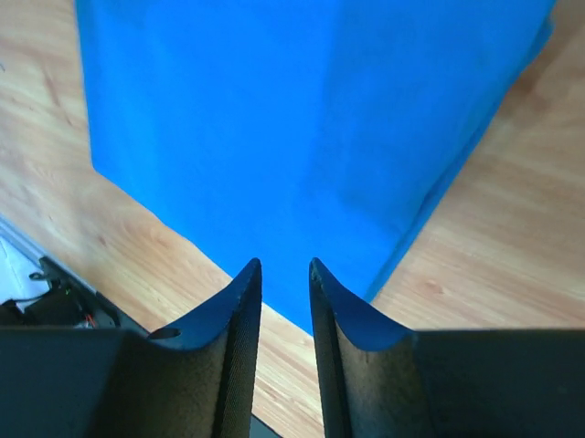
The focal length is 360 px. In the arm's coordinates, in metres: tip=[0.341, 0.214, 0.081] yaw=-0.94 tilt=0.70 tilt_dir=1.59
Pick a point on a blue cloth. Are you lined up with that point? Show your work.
Blue cloth: at (289, 132)
Where the gripper would land if it went straight down: (333, 225)
Offset right in the image ≈ -0.026 m
Offset up in the image ≈ 0.045 m
Image right, in the arm's axes = (cos(yaw), sin(yaw)) = (cos(-0.94), sin(-0.94)) = (0.590, -0.808)
Image up, in the arm's axes = (-sin(yaw), cos(yaw)) = (0.808, 0.590)
Move = offset right × image right + offset up × image up = -0.026 × (0.590, -0.808) + 0.045 × (0.808, 0.590) = (0.021, 0.048) m
Target = tip + move = (0.341, 0.214) + (0.021, 0.048) = (0.362, 0.262) m
Length of the move = √(0.021² + 0.048²) = 0.052 m
Lined up (within 0.02 m)? 0.052 ≥ 0.02, so no
